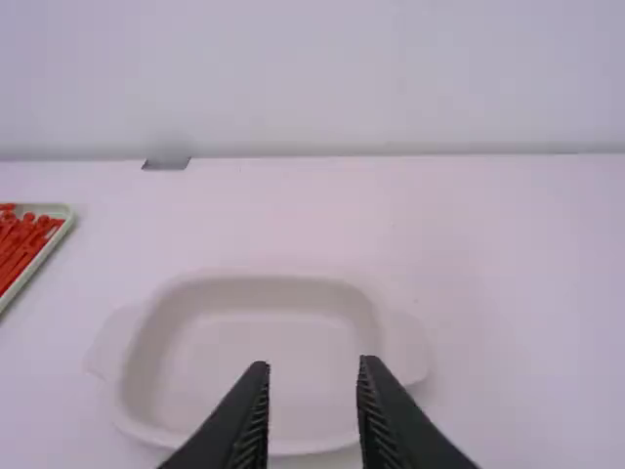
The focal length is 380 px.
3 in forward along the gripper axis — would that still leave it short of the dish located at (255, 341)? Write 1 for yes and 0 for no.

1

how far is the dish located at (255, 341) off the gripper centerline, left or right, in inches? A rough figure will do. Leave out the unit. Count right as positive.

-2

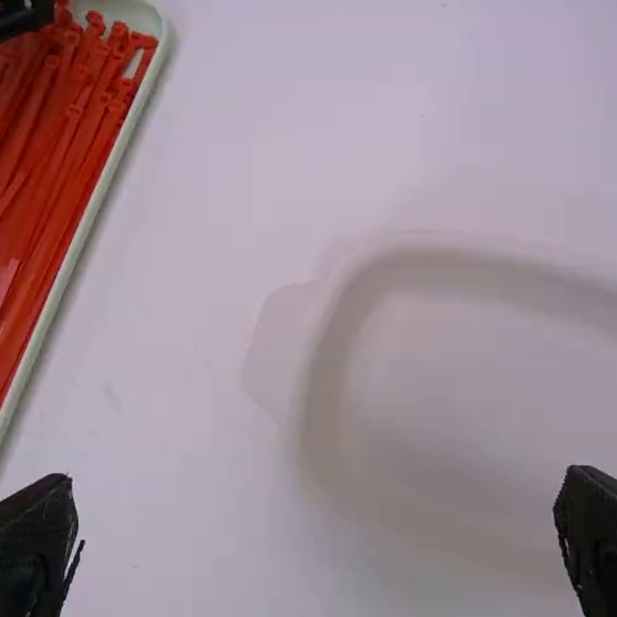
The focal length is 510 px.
7 in forward along the gripper axis — would that still leave it short of the shallow white container located at (291, 345)? Write 1 for yes and 0 for no.

0

